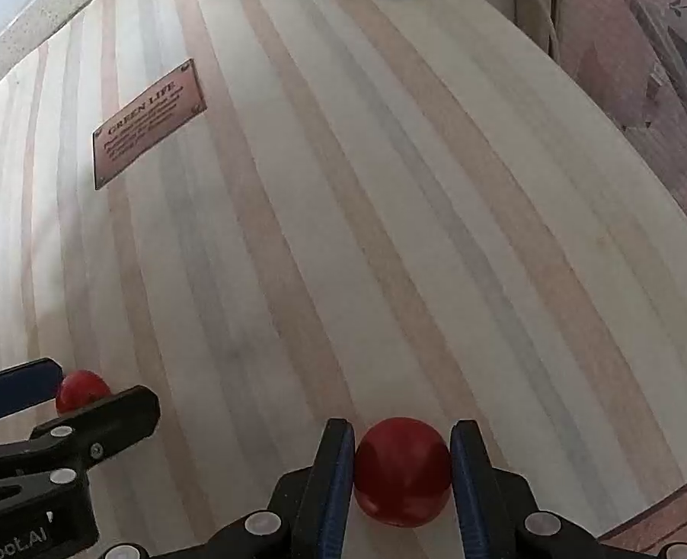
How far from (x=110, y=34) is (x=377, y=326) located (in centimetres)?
29.2

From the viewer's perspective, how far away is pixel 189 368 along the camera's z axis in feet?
0.54

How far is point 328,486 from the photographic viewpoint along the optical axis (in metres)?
0.09

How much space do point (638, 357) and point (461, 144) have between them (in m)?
0.09

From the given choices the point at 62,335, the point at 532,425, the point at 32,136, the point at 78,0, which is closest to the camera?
the point at 532,425

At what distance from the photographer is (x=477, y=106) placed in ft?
0.53

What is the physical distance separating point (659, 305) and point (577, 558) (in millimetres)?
93

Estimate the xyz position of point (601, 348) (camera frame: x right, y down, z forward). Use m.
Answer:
(0.075, 0.020, 0.122)

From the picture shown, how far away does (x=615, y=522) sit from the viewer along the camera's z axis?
104 millimetres

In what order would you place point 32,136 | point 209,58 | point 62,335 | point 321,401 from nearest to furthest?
point 321,401
point 62,335
point 209,58
point 32,136

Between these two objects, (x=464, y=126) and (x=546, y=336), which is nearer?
(x=546, y=336)

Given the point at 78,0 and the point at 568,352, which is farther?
the point at 78,0

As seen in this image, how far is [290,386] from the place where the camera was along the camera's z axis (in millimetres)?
149

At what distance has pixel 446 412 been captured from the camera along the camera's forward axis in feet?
0.43

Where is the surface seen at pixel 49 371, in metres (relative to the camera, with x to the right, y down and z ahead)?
(-0.114, 0.033, 0.154)

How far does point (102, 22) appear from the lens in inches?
11.41

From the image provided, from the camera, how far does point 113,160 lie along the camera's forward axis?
0.716 ft

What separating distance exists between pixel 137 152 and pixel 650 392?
0.24 meters

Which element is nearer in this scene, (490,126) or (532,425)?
(532,425)

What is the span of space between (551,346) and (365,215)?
7.4 centimetres

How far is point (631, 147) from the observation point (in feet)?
0.45

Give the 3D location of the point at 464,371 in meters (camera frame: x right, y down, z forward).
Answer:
(0.035, 0.027, 0.133)

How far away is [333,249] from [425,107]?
0.06 meters
